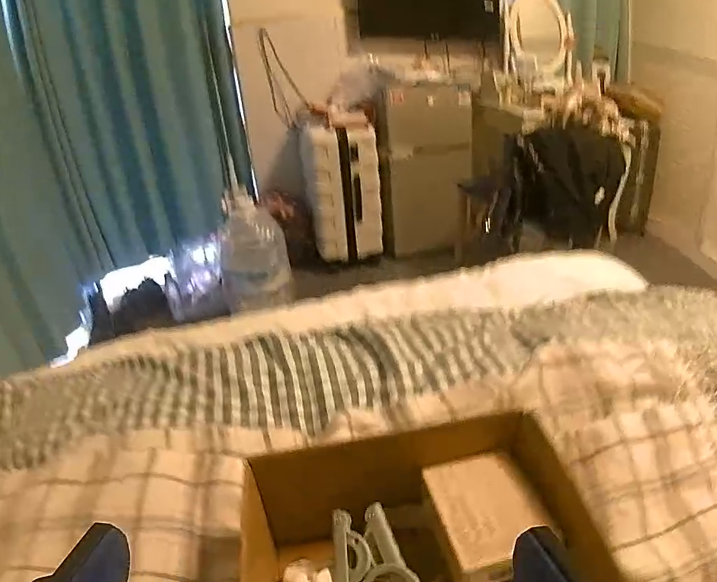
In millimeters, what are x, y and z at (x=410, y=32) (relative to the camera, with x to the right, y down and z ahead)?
(268, -1268, 2020)

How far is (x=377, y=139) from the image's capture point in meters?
1.949

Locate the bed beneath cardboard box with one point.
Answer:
[254,560]

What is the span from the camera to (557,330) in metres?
0.509

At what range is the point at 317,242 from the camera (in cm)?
207.0

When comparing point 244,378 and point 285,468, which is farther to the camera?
point 244,378

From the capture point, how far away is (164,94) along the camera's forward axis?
75.42 inches

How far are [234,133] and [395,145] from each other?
764 mm

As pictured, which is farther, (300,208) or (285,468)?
(300,208)

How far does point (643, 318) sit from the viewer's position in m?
0.545

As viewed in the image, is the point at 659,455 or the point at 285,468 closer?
the point at 285,468

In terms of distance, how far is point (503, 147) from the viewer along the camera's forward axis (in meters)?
2.070

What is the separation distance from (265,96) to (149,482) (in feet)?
6.684

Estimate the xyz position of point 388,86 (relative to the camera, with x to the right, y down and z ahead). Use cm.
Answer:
(13.4, -85.6, 181.8)

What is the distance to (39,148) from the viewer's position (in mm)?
1700

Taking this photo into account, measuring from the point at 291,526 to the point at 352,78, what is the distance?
6.858ft

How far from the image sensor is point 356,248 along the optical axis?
206.6cm

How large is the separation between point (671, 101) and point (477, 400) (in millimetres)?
2659
